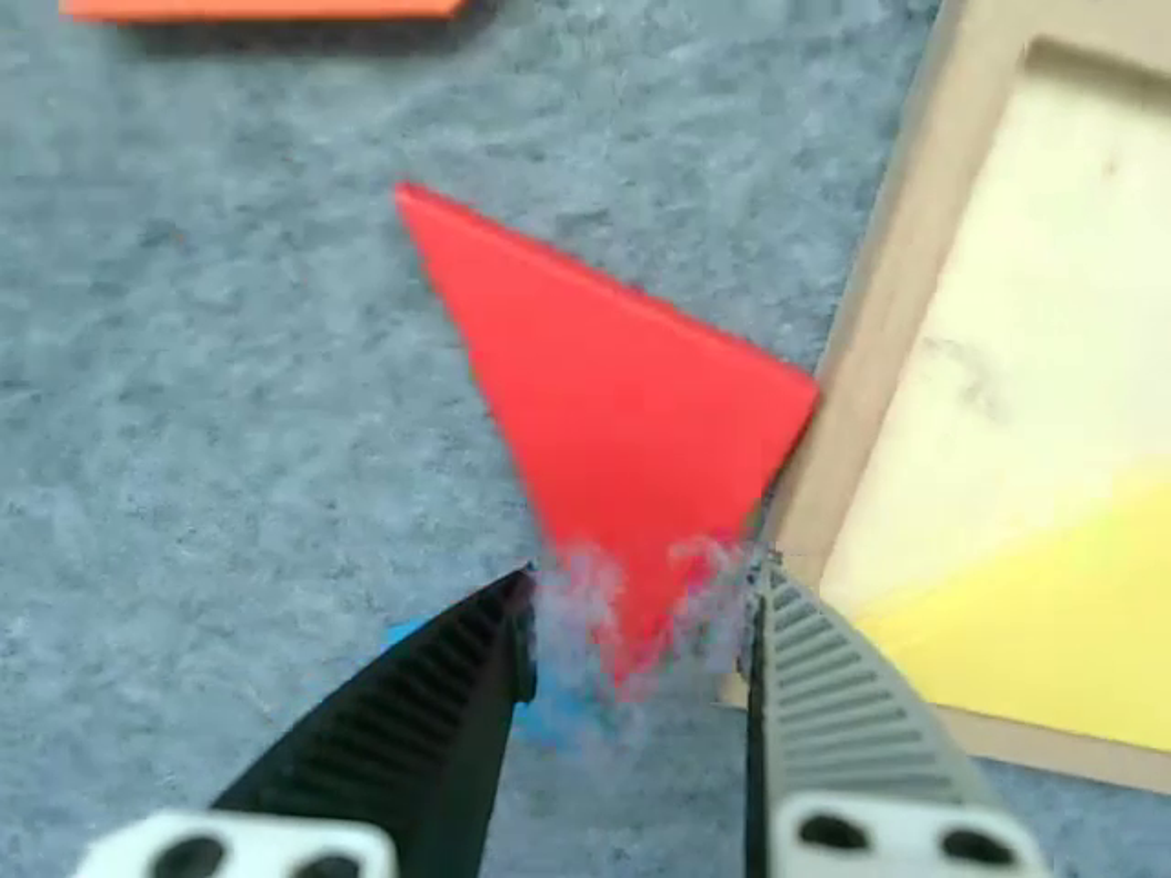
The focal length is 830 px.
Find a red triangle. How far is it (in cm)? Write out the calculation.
Pixel: (648, 425)
Opposite edges: (503, 436), (727, 335)
Span in the image = sqrt((727 - 503)^2 + (436 - 335)^2) = 246 px
Physical span: about 3.9 cm
Distance from the camera = focal length * physical span / span in the image = 830 * 3.9 / 246 = 13.2 cm
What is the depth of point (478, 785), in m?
0.100
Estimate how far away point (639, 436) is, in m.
0.131
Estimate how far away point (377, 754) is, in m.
0.087
